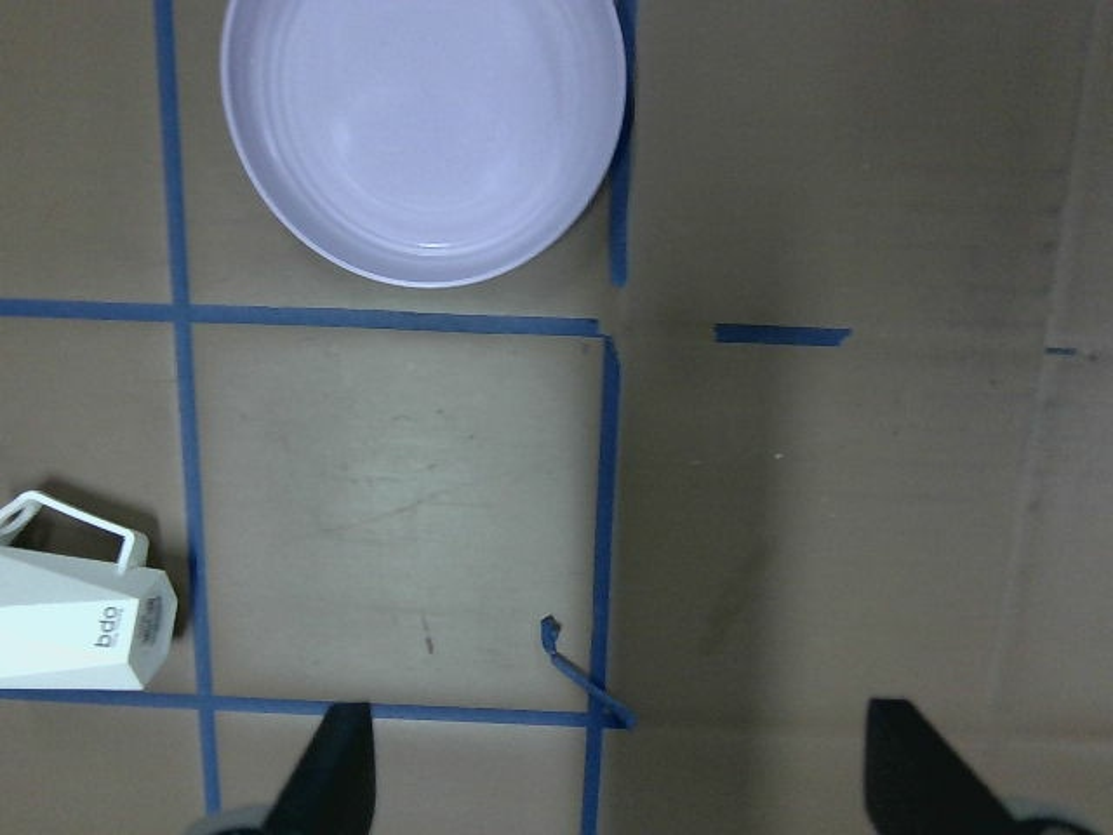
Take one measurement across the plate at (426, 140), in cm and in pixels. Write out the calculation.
Physical span ≈ 19.0 cm
Opposite edges: (235, 143), (614, 143)
Span in the image = 614 − 235 = 379 px
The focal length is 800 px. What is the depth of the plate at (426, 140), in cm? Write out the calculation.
Depth = focal length × physical span ÷ span in the image = 800 × 19.0 ÷ 379 = 40.1 cm
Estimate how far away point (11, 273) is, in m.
0.443
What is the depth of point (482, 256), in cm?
42.3
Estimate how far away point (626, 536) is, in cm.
46.9
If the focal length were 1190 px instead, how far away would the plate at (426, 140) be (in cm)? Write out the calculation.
Depth = focal length × physical span ÷ span in the image = 1190 × 19.0 ÷ 379 = 59.7 cm
